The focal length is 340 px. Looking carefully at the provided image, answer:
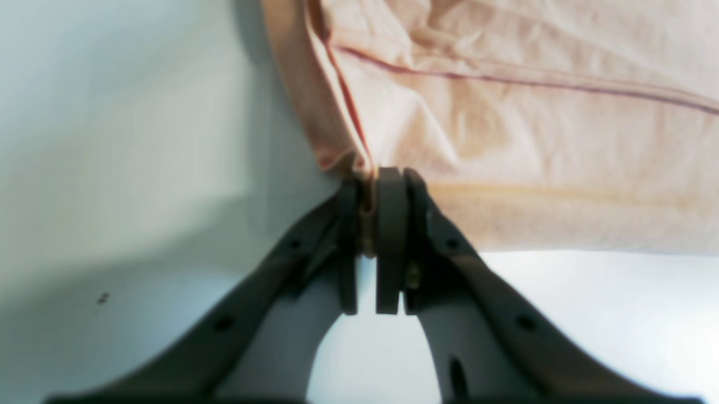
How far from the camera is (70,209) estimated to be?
10.4cm

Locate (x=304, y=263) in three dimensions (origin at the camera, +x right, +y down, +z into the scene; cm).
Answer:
(-1.3, 1.4, 8.0)

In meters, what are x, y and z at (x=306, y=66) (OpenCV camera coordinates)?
(-0.017, -0.044, 0.112)

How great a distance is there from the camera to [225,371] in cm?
5.3

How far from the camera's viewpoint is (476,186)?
125 millimetres

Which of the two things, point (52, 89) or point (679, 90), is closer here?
point (52, 89)

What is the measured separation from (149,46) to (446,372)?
13.1 centimetres

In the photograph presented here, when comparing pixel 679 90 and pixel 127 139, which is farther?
pixel 679 90

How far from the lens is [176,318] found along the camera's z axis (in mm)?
106

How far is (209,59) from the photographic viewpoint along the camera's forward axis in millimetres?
115

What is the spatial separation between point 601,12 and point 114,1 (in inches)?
7.23

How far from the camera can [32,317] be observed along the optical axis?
3.92 inches

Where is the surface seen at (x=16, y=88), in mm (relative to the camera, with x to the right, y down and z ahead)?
(-101, -33, 105)

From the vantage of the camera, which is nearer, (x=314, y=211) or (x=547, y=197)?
(x=314, y=211)

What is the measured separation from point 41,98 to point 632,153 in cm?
21.8

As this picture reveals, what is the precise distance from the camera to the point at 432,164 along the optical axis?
0.12 m

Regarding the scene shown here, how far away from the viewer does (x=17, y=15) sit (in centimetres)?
10.7

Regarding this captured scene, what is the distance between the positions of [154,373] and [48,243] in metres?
0.08

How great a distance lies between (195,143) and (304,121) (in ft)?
0.12

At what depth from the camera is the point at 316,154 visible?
0.11 metres

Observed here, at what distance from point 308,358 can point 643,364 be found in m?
0.15
